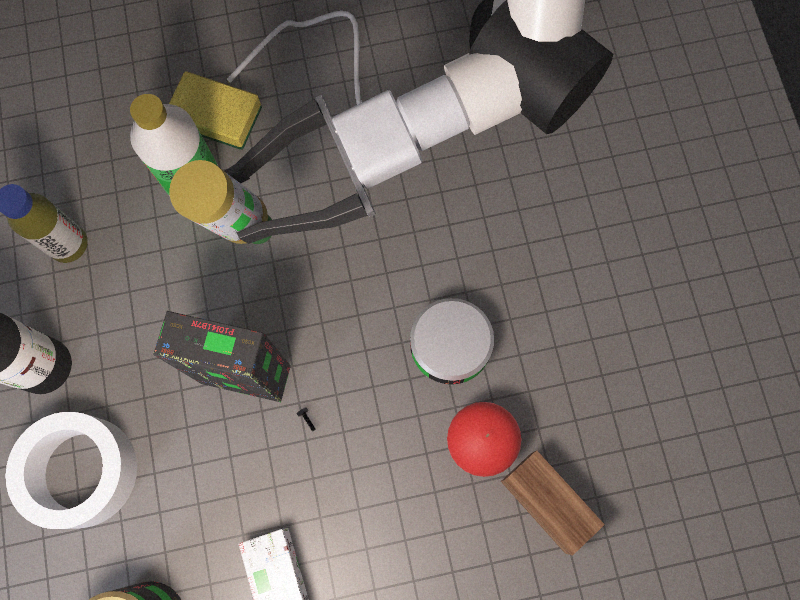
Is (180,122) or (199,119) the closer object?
(180,122)

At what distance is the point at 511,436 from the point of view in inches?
30.27

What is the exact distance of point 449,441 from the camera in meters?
0.785

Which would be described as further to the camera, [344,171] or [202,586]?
[344,171]

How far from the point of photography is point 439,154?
907 millimetres

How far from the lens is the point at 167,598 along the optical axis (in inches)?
29.71

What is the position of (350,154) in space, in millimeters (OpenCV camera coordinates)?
(-39, -116, 647)

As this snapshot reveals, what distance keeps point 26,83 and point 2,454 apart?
422 mm

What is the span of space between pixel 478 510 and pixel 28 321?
20.18 inches

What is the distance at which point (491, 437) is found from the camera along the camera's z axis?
0.762 m

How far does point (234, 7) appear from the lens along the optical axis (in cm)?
95.8

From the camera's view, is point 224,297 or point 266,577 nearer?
point 266,577

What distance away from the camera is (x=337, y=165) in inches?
35.65

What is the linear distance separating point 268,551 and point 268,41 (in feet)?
1.856

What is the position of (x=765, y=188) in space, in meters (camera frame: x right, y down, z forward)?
(0.401, -0.122, 0.892)

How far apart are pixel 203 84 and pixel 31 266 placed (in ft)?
0.896

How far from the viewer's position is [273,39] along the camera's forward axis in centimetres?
94.7
